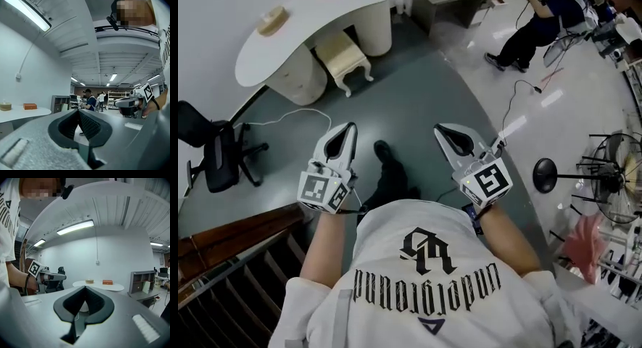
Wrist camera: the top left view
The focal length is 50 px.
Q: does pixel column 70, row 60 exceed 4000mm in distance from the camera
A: no
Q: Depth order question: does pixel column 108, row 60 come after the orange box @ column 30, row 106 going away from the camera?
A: yes
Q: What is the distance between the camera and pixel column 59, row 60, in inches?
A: 63.9in
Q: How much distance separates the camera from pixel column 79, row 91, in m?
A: 5.742m
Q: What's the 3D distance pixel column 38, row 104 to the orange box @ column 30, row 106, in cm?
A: 39.2cm
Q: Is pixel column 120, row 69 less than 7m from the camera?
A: yes
